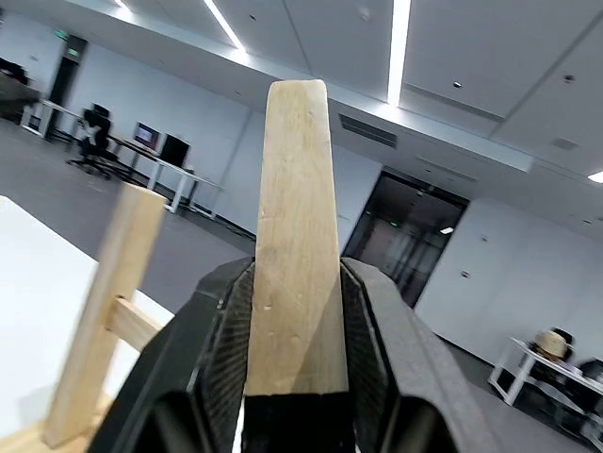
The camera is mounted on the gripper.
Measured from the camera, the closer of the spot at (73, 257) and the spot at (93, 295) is the spot at (93, 295).
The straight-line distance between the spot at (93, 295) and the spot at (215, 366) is 23 centimetres.
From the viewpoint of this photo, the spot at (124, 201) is 22 centimetres away.
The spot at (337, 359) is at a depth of 8 centimetres.
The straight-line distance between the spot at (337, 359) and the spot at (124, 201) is 22 centimetres.
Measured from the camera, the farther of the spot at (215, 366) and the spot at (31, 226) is the spot at (31, 226).
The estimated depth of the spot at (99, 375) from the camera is 25 centimetres.
